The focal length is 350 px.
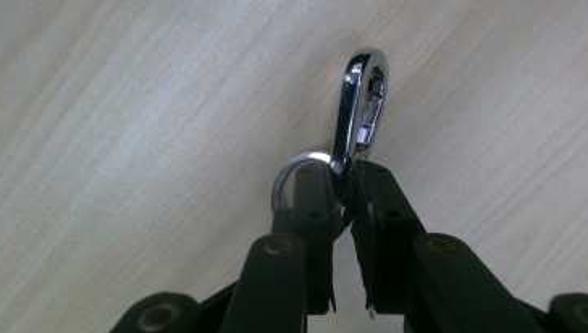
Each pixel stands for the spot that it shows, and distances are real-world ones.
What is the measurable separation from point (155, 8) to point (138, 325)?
0.092 m

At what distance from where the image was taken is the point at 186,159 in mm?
118

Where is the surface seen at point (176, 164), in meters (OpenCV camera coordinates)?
(-0.039, -0.001, 0.118)

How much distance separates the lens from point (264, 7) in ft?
0.359

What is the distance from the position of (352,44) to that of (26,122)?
0.349 feet

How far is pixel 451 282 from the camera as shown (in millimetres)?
60

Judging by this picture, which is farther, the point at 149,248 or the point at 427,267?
the point at 149,248

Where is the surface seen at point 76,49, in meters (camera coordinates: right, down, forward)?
(-0.067, -0.036, 0.110)

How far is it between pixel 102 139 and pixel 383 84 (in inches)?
3.65

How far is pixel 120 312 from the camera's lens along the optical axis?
0.418ft

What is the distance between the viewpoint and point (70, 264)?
123 millimetres

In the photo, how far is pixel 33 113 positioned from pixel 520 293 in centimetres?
18.5

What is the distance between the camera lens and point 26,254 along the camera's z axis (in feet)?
0.398

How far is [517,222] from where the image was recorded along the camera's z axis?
127 mm

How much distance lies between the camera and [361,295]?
13.0 centimetres

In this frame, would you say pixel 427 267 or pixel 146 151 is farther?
pixel 146 151

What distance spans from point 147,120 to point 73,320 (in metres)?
0.078

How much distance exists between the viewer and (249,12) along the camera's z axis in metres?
0.110

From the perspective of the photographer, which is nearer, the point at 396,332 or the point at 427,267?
the point at 427,267

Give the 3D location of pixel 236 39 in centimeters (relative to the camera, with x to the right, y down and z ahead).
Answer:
(-1.8, -4.0, 11.1)

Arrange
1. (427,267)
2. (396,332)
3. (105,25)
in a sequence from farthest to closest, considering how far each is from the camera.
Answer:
(396,332), (105,25), (427,267)

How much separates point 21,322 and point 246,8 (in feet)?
0.436

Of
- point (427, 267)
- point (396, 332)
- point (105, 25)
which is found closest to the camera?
point (427, 267)
